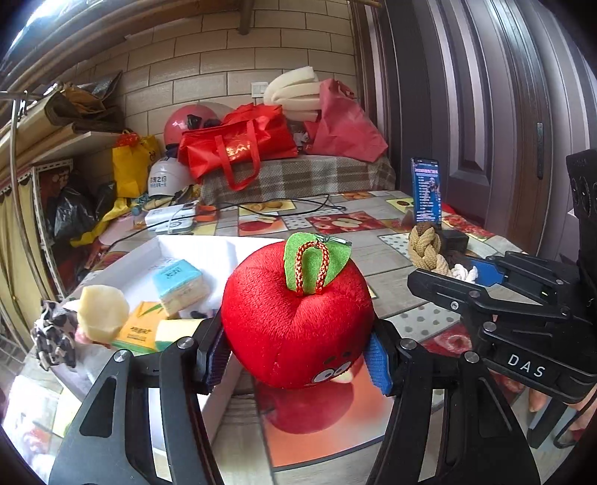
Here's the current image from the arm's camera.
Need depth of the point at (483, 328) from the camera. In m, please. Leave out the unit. 0.075
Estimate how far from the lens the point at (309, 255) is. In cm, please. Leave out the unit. 9.2
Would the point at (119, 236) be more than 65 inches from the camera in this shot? No.
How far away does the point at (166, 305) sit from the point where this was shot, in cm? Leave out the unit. 18.5
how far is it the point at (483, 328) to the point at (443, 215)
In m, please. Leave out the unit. 0.567
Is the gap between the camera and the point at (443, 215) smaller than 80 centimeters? Yes.
